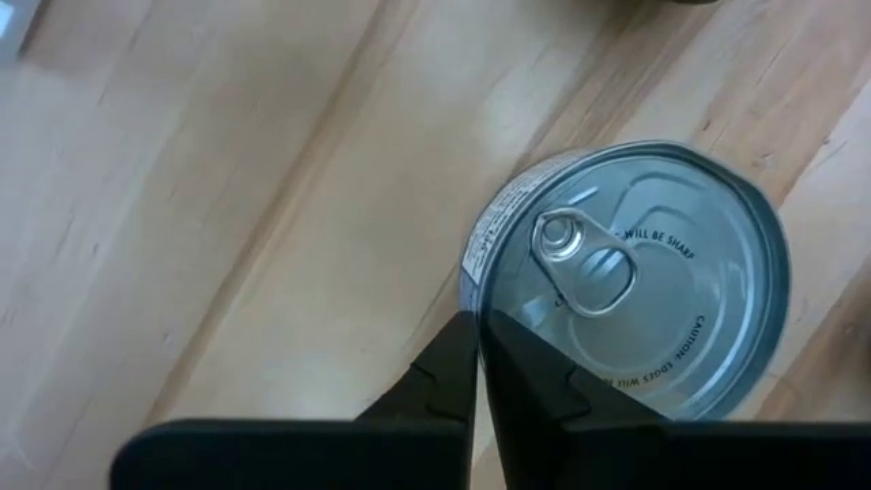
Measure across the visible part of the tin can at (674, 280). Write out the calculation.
Actual size ≈ 8.3 cm
Endpoints: (503, 189), (780, 336)
Size in the image = sqrt((780 - 503)^2 + (336 - 189)^2) = 314 px
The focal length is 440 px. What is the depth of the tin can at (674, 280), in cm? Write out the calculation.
Distance = focal length * actual size / size in the image = 440 * 8.3 / 314 = 11.6 cm
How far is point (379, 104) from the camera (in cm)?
12.3
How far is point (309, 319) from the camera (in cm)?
13.3
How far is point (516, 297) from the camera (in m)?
0.114
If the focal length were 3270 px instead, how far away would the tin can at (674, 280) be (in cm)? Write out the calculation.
Distance = focal length * actual size / size in the image = 3270 * 8.3 / 314 = 86.4 cm
